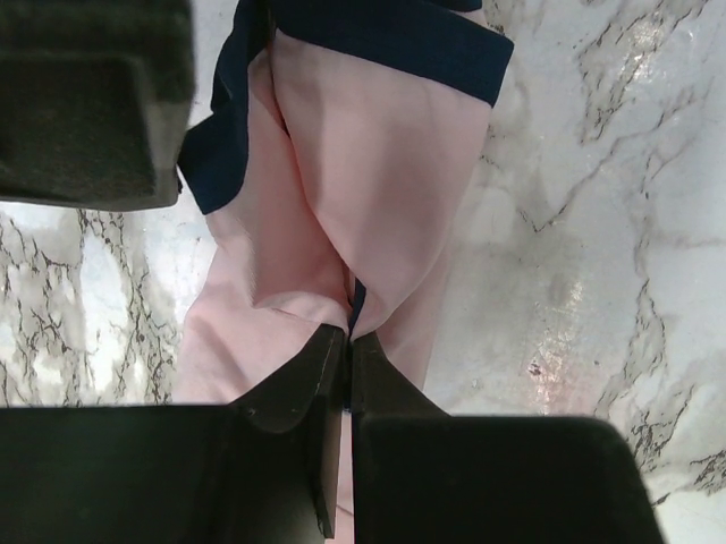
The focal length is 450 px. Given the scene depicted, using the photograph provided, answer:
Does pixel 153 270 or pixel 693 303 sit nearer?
pixel 693 303

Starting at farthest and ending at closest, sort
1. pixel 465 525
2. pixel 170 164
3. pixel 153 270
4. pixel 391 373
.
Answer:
1. pixel 153 270
2. pixel 391 373
3. pixel 170 164
4. pixel 465 525

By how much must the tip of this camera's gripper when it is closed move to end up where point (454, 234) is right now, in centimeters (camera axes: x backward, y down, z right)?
(-1.0, -3.4, 3.8)

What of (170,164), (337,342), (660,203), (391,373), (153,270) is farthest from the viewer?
(153,270)

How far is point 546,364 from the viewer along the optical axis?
162mm

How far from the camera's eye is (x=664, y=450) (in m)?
0.160

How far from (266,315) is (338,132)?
0.241 ft

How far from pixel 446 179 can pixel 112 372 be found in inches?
7.00

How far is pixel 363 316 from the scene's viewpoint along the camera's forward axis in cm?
12.9

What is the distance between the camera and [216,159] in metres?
0.105

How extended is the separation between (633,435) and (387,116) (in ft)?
0.471

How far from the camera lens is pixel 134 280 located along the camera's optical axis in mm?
192

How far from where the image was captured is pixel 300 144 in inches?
5.06

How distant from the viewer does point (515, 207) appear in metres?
0.153

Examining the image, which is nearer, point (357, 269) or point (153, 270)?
point (357, 269)

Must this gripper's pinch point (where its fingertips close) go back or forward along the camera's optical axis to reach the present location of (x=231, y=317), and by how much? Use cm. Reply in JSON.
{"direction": "forward", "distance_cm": 1.9}

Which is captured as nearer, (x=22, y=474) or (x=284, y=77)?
(x=22, y=474)

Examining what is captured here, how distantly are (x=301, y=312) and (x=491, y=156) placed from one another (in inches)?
3.25

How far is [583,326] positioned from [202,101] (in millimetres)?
163

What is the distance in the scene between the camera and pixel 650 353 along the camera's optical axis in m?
0.153

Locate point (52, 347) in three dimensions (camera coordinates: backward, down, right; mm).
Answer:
(-211, 34, -150)

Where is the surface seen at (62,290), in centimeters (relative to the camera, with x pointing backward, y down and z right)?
(-20.2, 0.6, -13.9)

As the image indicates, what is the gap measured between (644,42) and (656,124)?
0.025m

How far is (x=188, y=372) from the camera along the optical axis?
0.179m

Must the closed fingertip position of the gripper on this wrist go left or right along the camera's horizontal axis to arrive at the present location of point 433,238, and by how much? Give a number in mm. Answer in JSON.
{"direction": "right", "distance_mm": 27}

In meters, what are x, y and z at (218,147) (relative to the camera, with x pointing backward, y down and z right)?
(-0.104, -0.031, -0.035)

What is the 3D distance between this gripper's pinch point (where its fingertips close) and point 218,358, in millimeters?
58
